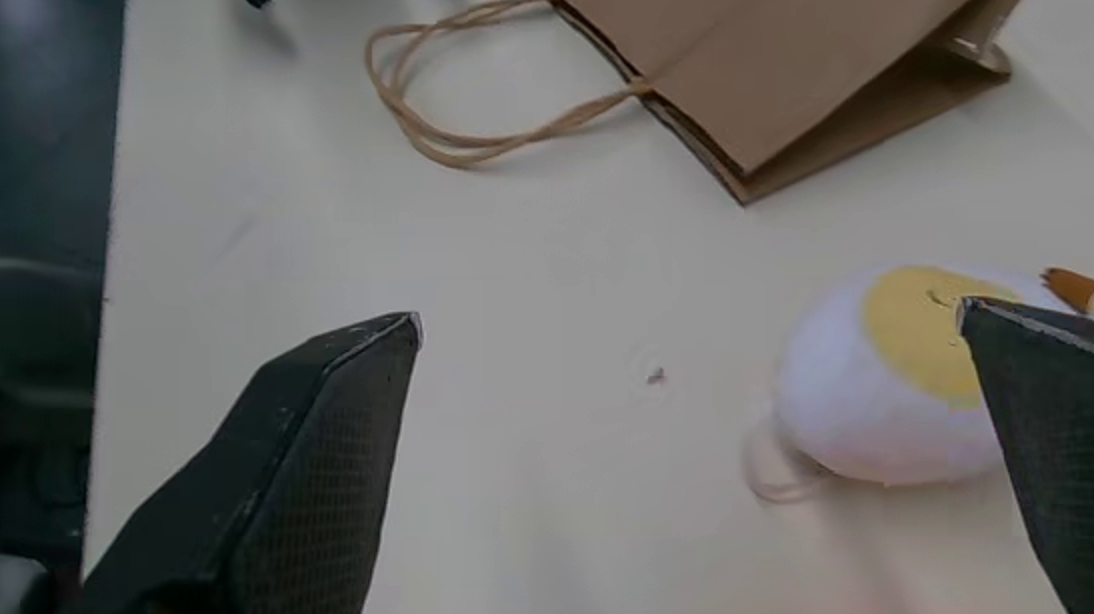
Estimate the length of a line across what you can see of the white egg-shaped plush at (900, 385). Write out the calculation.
Real size ≈ 6.6 cm
Edge pixels: (860, 479), (953, 266)
Size in pixels = √((953 − 860)² + (479 − 266)²) = 232 px
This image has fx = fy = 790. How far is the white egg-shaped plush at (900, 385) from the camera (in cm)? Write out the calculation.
Distance = focal length × real size / size in pixels = 790 × 6.6 / 232 = 22.5 cm
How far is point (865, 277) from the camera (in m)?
0.233
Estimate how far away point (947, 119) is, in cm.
32.4
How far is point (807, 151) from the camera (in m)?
0.306
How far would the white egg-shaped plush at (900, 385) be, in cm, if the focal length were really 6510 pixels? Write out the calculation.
Distance = focal length × real size / size in pixels = 6510 × 6.6 / 232 = 185.2 cm
